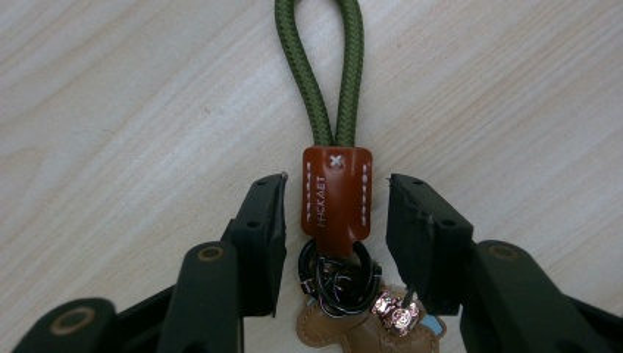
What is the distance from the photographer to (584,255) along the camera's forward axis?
0.124 metres

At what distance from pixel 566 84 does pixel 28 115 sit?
20.6 cm

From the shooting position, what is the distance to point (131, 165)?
0.125 m

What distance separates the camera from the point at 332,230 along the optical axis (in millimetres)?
114

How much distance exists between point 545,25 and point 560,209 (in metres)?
0.069

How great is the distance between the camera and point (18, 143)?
125mm

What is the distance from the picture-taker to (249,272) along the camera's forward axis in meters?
0.071

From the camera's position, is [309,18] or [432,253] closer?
[432,253]

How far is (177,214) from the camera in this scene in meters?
0.127

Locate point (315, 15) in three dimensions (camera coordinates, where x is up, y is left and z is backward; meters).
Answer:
(0.059, -0.001, -0.117)

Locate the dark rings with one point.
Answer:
(338, 277)

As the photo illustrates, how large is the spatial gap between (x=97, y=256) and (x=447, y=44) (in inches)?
6.33

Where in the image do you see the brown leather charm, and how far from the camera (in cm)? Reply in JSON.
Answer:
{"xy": [360, 333], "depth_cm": 12.3}

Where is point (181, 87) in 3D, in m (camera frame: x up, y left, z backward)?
(0.034, 0.050, -0.121)

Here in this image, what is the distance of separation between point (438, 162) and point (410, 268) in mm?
53

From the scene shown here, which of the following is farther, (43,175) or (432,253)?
(43,175)

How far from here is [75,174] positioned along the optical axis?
0.414 ft

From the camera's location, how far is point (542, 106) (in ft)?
0.389
